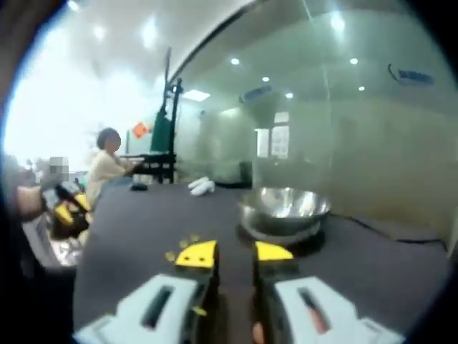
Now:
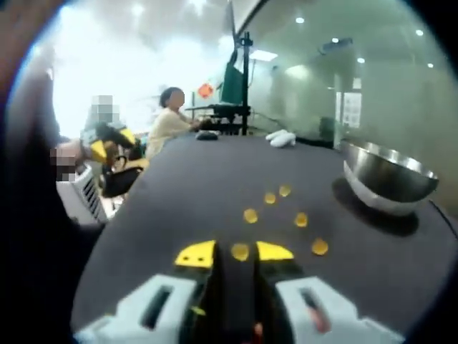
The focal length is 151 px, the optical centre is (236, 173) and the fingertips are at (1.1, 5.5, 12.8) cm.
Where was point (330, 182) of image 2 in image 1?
[234, 225]
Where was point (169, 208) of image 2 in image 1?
[115, 253]
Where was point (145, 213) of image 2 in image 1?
[100, 256]
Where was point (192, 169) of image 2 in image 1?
[127, 221]
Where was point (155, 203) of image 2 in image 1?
[105, 249]
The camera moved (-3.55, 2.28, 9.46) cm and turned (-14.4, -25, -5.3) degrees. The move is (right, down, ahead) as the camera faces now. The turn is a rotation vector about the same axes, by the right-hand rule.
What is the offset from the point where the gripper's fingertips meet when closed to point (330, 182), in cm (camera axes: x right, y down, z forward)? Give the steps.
In image 1: (234, 225)
Lens distortion: too large to triangulate
Estimated depth ≈ 26.0 cm
Right of the camera ≈ 18.8 cm
Down from the camera ≈ 1.7 cm
From the fingertips = (right, down, depth) - fingertips = (18.8, 1.7, 26.0) - (1.1, 5.5, 12.8) = (17.7, -3.8, 13.2) cm
Between the fingers? no
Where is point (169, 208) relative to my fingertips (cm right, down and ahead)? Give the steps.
In image 1: (115, 253)
Lens distortion: too large to triangulate
Estimated depth ≈ 17.5 cm
Right of the camera ≈ -8.6 cm
Down from the camera ≈ 4.5 cm
From the fingertips = (right, down, depth) - fingertips = (-8.6, 4.5, 17.5) - (1.1, 5.5, 12.8) = (-9.7, -1.0, 4.7) cm
Between the fingers? no
